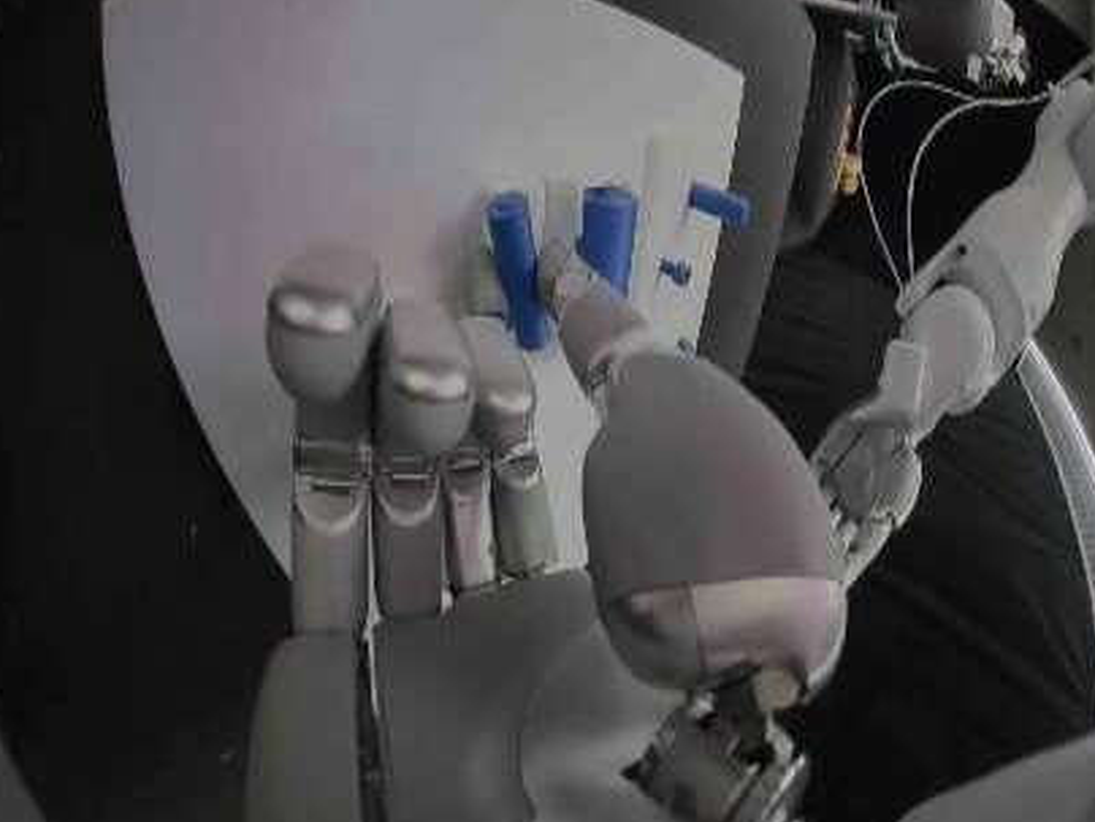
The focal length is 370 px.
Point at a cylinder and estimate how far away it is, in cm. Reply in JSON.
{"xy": [611, 226], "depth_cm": 14.7}
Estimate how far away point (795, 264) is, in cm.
226.9
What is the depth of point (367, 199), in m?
0.100
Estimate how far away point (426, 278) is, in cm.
12.7
